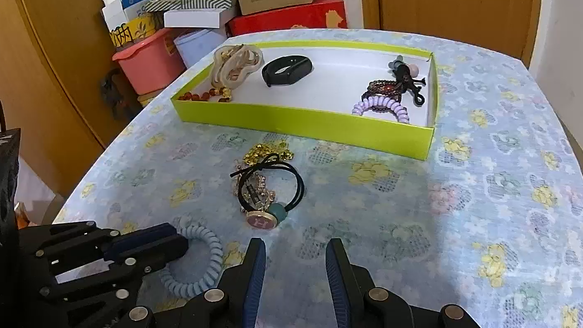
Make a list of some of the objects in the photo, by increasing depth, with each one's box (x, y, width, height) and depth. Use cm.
1. black cord bracelet: [230, 153, 75, 76], 16.8 cm
2. purple coil hair tie: [352, 96, 58, 27], 20.2 cm
3. shallow green white box: [171, 40, 268, 120], 24.9 cm
4. black fitness band: [262, 55, 51, 32], 27.7 cm
5. beige hair tie: [211, 45, 52, 44], 29.7 cm
6. pink plastic bin: [113, 28, 74, 67], 73.0 cm

